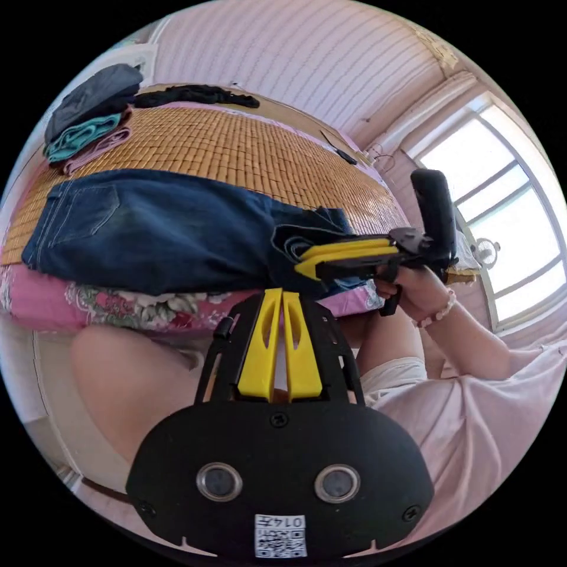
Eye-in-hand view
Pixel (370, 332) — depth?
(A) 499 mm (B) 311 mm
(A) 499 mm
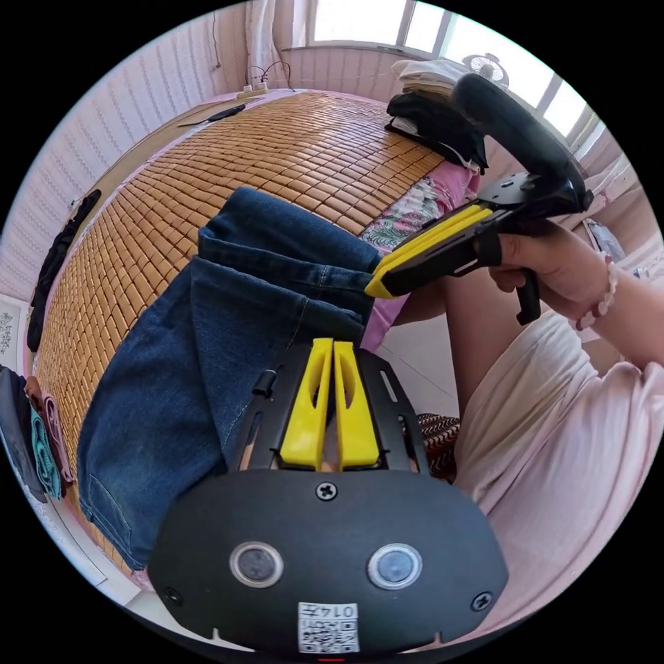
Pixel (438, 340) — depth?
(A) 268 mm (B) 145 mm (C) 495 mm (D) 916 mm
(D) 916 mm
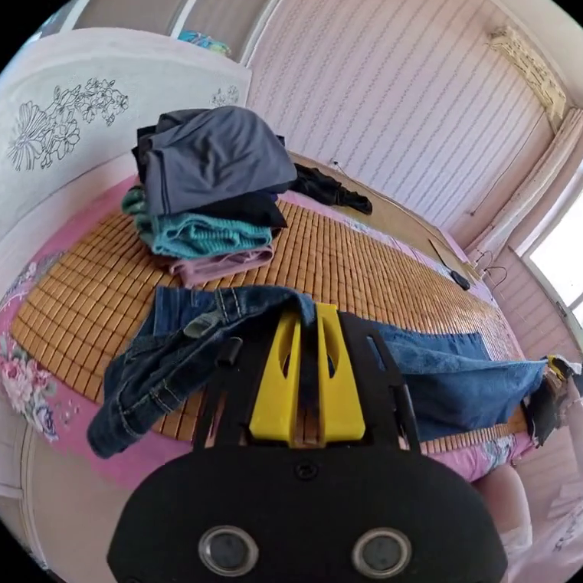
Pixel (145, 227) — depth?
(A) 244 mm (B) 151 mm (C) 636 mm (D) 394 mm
(D) 394 mm
